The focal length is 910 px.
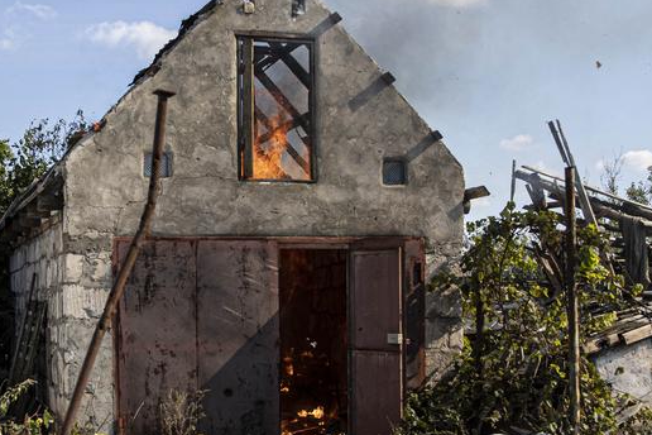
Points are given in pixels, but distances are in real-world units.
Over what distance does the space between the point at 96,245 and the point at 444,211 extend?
11.7 ft

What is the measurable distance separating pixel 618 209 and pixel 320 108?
6603mm

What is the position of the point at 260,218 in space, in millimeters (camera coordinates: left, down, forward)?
(649, 11, 8965)

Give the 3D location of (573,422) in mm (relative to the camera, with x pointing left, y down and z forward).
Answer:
(-2178, 1848, 8418)

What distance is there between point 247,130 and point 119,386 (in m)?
2.82

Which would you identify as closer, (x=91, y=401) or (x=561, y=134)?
(x=91, y=401)

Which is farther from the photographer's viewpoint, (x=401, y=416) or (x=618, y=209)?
(x=618, y=209)

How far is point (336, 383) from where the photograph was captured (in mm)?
12365

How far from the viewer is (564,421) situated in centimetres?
852

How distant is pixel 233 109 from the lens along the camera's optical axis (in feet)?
29.3

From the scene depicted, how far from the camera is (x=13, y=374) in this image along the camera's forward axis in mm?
9981

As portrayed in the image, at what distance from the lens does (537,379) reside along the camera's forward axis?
9137mm

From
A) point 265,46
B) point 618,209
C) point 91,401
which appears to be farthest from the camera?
point 618,209

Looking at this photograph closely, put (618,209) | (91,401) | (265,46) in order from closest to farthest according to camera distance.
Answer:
(91,401) < (265,46) < (618,209)

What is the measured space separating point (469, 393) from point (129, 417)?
3.35m

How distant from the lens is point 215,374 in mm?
8687

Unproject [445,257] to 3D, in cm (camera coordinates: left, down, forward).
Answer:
(-119, 42, 957)

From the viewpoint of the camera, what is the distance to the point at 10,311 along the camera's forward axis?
38.3 ft

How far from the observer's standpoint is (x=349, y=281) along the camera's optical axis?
9.41m

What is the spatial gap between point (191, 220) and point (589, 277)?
12.5 ft

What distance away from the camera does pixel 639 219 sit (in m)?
13.2

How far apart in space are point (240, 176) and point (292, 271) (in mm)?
4049

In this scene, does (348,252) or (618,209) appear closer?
(348,252)
